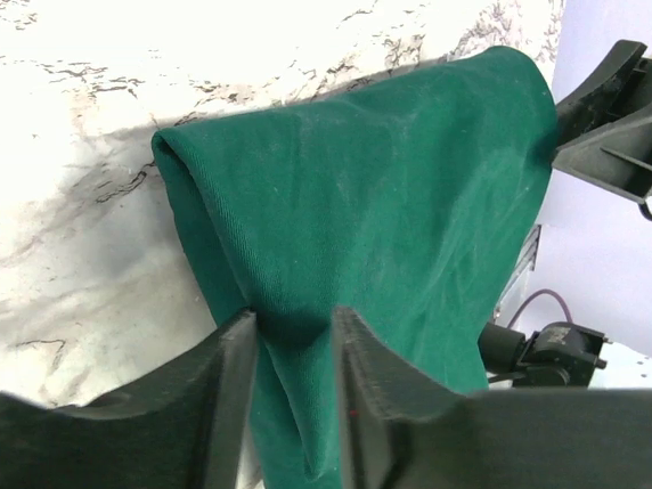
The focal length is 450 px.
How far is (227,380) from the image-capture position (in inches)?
3.58

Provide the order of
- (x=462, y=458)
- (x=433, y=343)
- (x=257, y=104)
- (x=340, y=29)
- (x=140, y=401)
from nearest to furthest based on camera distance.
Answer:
(x=462, y=458), (x=140, y=401), (x=257, y=104), (x=340, y=29), (x=433, y=343)

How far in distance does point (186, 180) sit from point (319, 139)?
5.6 cm

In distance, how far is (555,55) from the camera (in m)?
0.630

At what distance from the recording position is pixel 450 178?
236 mm

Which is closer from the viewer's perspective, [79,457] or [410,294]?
[79,457]

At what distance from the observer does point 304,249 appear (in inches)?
6.27

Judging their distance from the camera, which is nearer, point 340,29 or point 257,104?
point 257,104

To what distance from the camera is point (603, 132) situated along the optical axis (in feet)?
0.983

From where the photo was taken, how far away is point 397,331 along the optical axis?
214mm

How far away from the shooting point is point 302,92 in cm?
22.6

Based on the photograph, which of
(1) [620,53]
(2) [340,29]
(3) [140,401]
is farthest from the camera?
(1) [620,53]

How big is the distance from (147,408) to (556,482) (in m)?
0.055

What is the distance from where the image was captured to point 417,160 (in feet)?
0.718

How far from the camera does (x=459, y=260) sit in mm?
289

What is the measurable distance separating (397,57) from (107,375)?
247 millimetres

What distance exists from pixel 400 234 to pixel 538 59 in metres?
0.485

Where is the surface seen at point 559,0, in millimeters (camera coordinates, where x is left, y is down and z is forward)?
(-294, -308, 578)

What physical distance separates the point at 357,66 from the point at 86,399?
0.215 m

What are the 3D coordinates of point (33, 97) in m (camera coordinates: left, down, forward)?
(0.086, -0.043, 0.130)

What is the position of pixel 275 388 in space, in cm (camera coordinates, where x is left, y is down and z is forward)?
(1.9, 5.3, 16.1)

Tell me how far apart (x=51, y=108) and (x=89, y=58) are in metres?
0.020

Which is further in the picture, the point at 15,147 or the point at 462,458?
the point at 15,147
